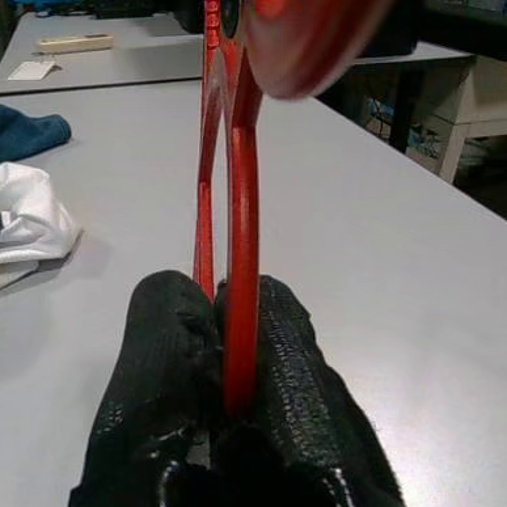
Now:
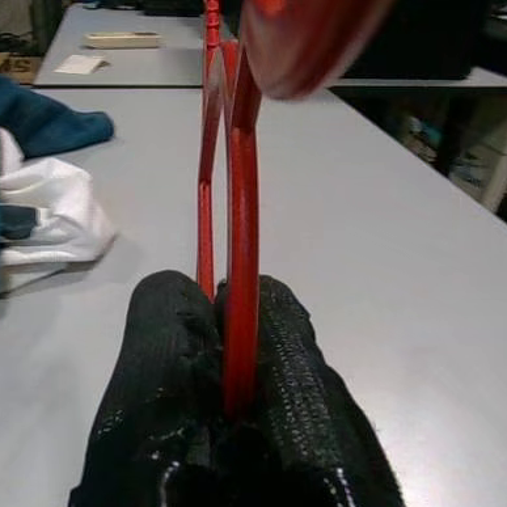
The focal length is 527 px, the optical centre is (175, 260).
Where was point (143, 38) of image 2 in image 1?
[95, 40]
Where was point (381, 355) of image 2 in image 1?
[335, 316]
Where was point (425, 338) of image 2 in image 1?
[376, 297]
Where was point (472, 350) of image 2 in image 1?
[420, 303]
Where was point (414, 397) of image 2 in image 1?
[367, 351]
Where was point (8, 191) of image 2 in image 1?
out of view
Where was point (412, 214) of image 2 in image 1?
[362, 185]
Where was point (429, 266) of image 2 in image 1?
[379, 231]
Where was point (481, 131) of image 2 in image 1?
[432, 103]
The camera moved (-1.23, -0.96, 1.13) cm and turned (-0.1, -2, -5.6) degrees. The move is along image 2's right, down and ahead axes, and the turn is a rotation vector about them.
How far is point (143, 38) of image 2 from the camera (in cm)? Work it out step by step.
Match in image 1: (95, 40)
Lens distortion: small
With the camera's turn undone = (95, 40) rotated by (0.1, 2, 5.6) degrees = (135, 34)
Disparity in x = 135 - 143 = -8 px, too small to triangulate
Estimated depth: about 88.8 cm
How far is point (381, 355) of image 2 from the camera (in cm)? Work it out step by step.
Match in image 1: (335, 316)
Lens distortion: small
With the camera's turn undone = (335, 316) rotated by (0.1, 2, 5.6) degrees = (349, 332)
Disparity in x = 349 - 381 = -32 px
Pixels from centre = 349 - 175 = 174 px
Depth = (focal length * move right - pixels from centre * move ahead) / disparity = (527 * (-1.23) - 174 * 1.13) / (-32) = (-648.21 - 196.62) / (-32) = -844.83 / (-32) = 26.4 cm
